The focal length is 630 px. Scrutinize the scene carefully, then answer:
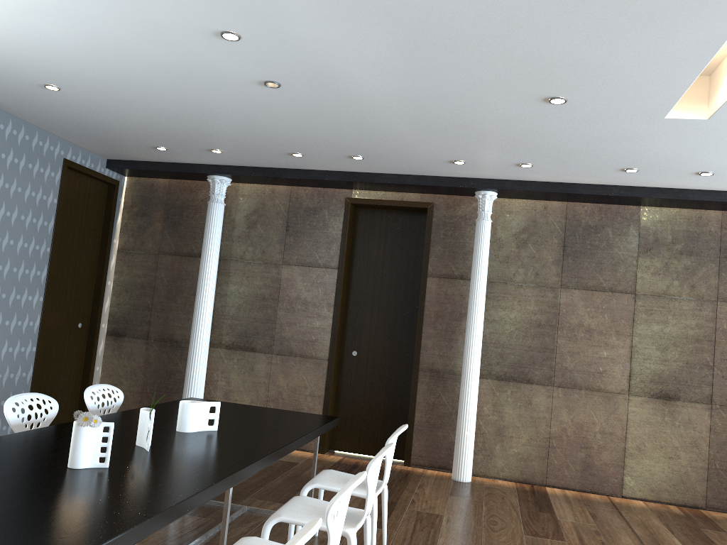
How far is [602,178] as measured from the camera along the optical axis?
19.2 ft

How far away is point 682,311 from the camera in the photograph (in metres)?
6.21

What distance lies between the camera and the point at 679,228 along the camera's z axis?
629cm

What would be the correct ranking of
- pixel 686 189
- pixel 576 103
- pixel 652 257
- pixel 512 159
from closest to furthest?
pixel 576 103 < pixel 512 159 < pixel 686 189 < pixel 652 257

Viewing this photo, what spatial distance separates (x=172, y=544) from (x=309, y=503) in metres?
1.03

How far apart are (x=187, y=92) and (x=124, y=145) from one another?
7.00ft

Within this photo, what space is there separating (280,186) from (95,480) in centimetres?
507

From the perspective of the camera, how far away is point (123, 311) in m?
7.39

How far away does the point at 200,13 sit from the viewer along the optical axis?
133 inches

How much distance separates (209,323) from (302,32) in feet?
13.6

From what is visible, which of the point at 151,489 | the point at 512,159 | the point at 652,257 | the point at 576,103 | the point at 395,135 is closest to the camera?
the point at 151,489

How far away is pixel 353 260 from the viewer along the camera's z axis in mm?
7154

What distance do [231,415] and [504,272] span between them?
11.3 feet

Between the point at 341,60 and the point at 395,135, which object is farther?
the point at 395,135

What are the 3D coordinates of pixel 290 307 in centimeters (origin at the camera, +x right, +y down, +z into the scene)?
(-81, 39, 700)

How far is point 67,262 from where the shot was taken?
6.77m

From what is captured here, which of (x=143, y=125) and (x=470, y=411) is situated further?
(x=470, y=411)

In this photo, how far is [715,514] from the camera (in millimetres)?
5860

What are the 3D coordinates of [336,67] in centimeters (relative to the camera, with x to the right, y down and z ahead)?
(-17, -127, 391)

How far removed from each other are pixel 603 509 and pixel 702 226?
2917 mm

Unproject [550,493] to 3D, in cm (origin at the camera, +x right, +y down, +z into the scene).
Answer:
(180, 212, 604)

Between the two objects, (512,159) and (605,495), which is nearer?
(512,159)

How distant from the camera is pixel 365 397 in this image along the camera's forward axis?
6972 mm
